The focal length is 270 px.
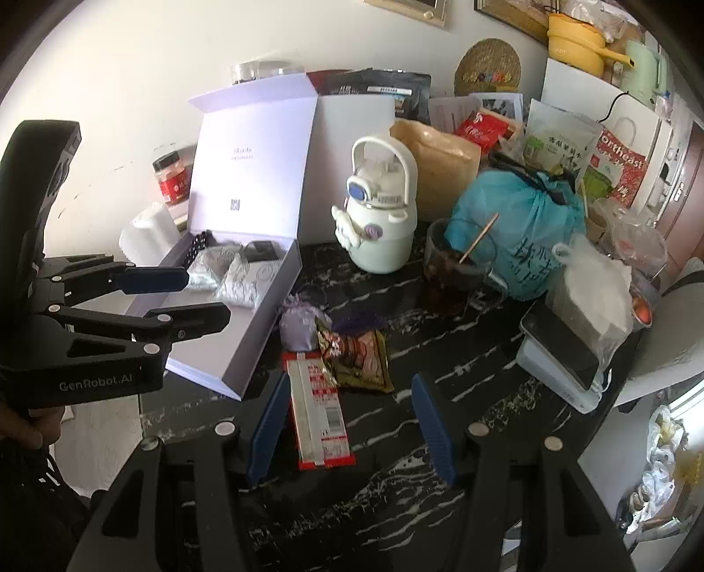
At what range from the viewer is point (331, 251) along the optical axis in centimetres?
44.8

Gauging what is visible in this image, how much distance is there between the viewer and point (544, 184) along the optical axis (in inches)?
10.21

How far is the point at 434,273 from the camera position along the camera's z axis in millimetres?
310

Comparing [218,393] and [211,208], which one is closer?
[218,393]

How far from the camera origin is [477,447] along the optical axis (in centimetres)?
6.7

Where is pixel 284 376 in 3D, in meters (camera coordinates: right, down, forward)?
(-0.028, 0.032, 0.113)

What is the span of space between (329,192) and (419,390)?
0.363 m

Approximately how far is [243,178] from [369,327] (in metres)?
0.296

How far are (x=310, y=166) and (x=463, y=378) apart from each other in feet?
1.204

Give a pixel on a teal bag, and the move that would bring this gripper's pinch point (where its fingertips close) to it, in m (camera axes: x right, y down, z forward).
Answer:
(519, 220), offset (0.214, -0.141, 0.152)

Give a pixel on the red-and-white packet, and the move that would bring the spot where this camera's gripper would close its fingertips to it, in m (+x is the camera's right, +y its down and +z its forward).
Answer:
(317,409), offset (-0.036, 0.078, 0.146)

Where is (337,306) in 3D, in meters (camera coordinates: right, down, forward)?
(-0.017, 0.005, 0.379)

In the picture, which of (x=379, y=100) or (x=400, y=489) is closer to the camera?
(x=400, y=489)

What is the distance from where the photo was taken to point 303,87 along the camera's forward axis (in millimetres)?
292

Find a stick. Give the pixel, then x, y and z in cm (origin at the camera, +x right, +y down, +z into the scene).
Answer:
[479,238], at (16.4, -8.3, 30.7)

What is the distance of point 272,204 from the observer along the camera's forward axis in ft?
1.216

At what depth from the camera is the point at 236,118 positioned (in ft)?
1.123

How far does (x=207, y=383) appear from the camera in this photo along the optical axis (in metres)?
0.290

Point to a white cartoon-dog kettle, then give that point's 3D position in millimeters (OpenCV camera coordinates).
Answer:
(379, 220), at (37, -103, 324)

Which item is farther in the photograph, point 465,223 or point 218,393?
point 465,223

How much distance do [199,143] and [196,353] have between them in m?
0.364

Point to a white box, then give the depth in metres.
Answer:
[548, 369], 0.277 metres

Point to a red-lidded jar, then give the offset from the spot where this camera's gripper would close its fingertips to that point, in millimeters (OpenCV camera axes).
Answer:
[172, 181], offset (-363, -287, 294)
